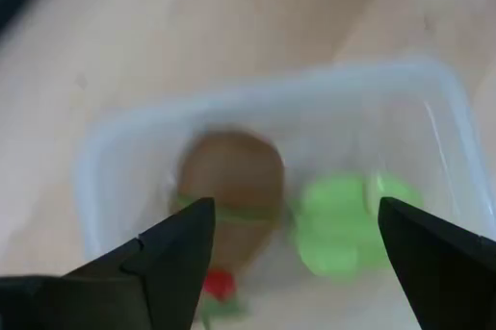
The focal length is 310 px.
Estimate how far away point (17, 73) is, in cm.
16.7
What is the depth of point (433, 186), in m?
0.194
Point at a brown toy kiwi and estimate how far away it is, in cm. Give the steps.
Position in the image: (232, 169)
Edge pixels: (216, 266), (242, 131)
Apparent span = √((242 − 216)² + (266 − 131)²) = 137 px
Real span ≈ 6.0 cm
Depth = focal length × real span / apparent span = 310 × 6.0 / 137 = 13.6 cm
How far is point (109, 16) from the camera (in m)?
0.177
